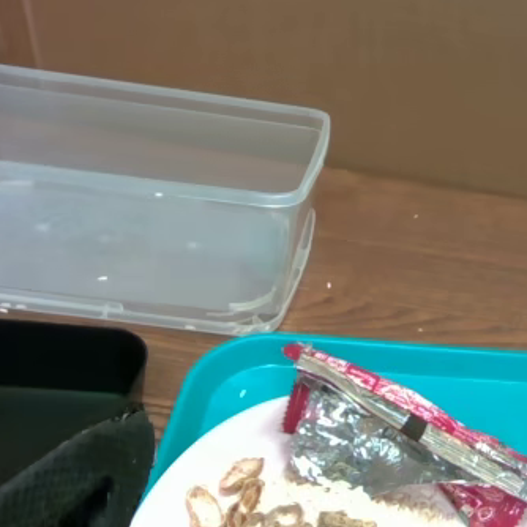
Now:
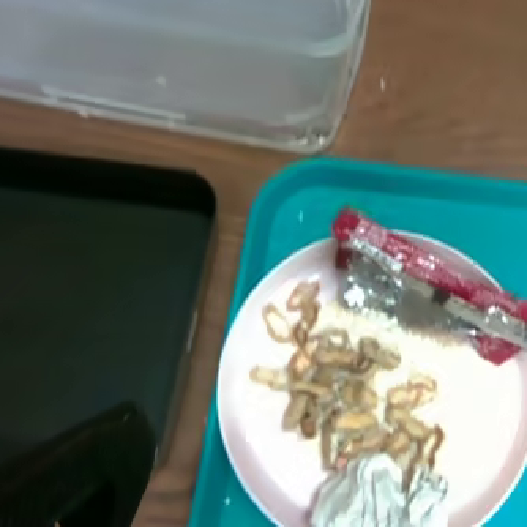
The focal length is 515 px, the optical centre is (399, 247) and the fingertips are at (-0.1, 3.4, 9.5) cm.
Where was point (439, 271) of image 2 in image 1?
[411, 402]
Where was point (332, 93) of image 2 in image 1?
[282, 261]
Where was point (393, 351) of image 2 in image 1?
[366, 524]
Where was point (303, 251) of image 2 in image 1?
[245, 414]
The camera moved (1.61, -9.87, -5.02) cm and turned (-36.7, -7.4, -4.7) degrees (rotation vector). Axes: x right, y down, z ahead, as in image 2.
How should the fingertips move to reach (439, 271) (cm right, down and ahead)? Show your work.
Match in image 1: (411, 402)
Lens distortion: small
With the camera's turn undone = (411, 402) rotated by (36.7, 7.4, 4.7) degrees = (482, 63)
Shift in y = 63 - 271 = -208 px
Pixels from centre = 63 - 247 = -184 px
Depth = (focal length × move down - pixels from centre × move ahead) / shift = (515 × (-9.87) - (-184) × (-5.02)) / (-208) = (-5083.05 - 923.68) / (-208) = -6006.73 / (-208) = 28.9 cm
Right of the camera = (x - centre x) × depth / focal length = (439 - 399) × 28.9 / 515 = 2.2 cm
Down from the camera = (y - centre y) × depth / focal length = (271 - 247) × 28.9 / 515 = 1.3 cm
From the fingertips = (right, down, depth) - fingertips = (2.2, 1.3, 28.9) - (-0.1, 3.4, 9.5) = (2.3, -2.1, 19.4) cm
If I closed now, would that point be between the fingertips? no
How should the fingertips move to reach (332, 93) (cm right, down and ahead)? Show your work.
Match in image 1: (282, 261)
Lens distortion: small
With the camera's turn undone = (282, 261) rotated by (36.7, 7.4, 4.7) degrees = (349, -121)
Shift in y = -121 - 93 = -214 px
Pixels from centre = -121 - 247 = -368 px
Depth = (focal length × move down - pixels from centre × move ahead) / shift = (515 × (-9.87) - (-368) × (-5.02)) / (-214) = (-5083.05 - 1847.36) / (-214) = -6930.41 / (-214) = 32.4 cm
Right of the camera = (x - centre x) × depth / focal length = (332 - 399) × 32.4 / 515 = -4.2 cm
Down from the camera = (y - centre y) × depth / focal length = (93 - 247) × 32.4 / 515 = -9.7 cm
From the fingertips = (right, down, depth) - fingertips = (-4.2, -9.7, 32.4) - (-0.1, 3.4, 9.5) = (-4.1, -13.1, 22.9) cm
If I closed now, would that point be between the fingertips? no
